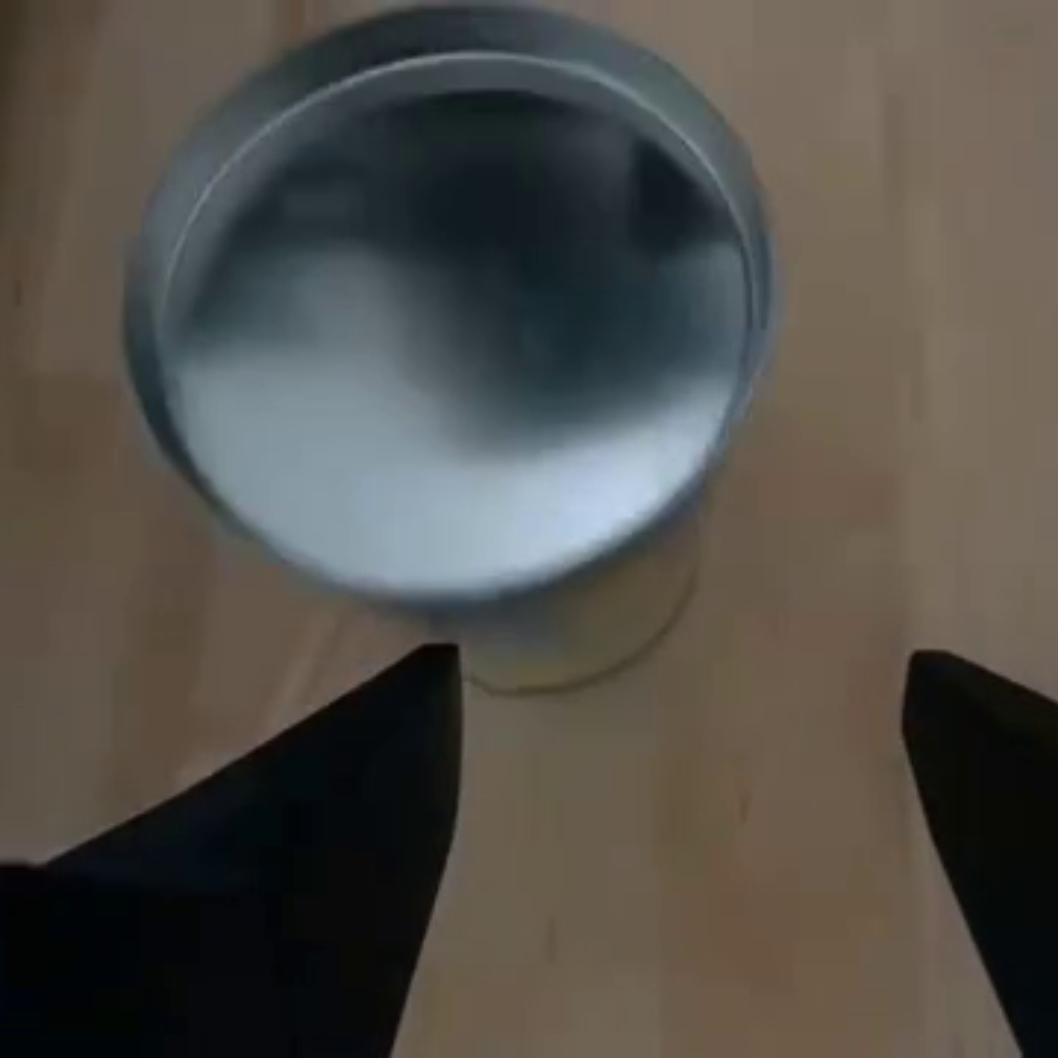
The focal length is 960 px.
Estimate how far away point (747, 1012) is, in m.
0.17
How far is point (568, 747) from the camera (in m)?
0.18
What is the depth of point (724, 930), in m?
0.17
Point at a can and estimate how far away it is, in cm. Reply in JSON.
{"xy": [451, 307], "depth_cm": 10.6}
